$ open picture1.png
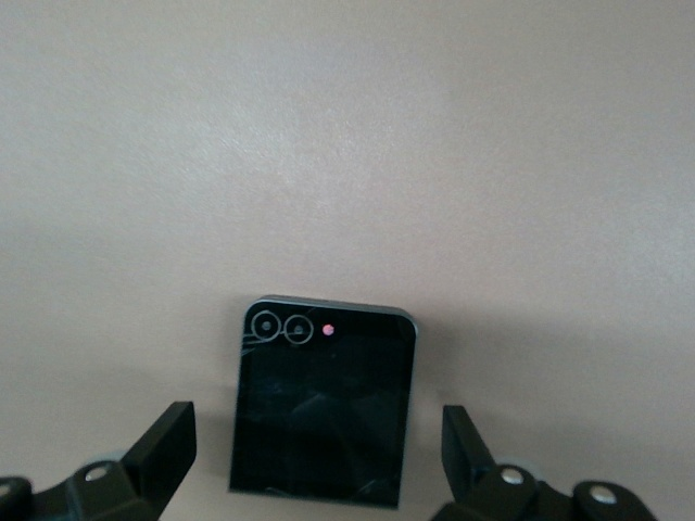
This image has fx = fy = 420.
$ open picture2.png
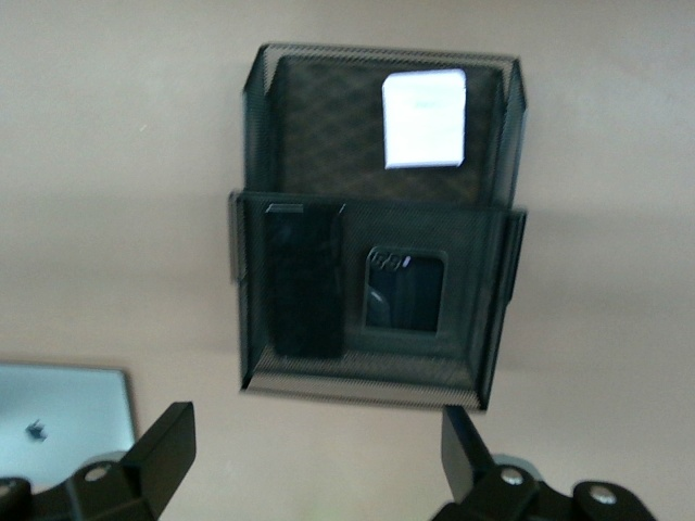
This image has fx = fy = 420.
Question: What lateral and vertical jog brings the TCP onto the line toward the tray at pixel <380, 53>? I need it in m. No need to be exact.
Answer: 0.05 metres to the right, 0.25 metres up

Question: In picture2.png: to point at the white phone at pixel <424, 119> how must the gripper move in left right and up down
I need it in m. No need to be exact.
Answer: 0.09 metres to the right, 0.17 metres up

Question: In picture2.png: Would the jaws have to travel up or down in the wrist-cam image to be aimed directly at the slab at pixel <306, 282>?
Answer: up

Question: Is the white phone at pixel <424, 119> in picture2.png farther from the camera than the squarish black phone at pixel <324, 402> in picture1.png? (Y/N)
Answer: Y

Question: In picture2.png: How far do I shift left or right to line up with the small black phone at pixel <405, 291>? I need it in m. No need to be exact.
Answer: 0.07 metres to the right

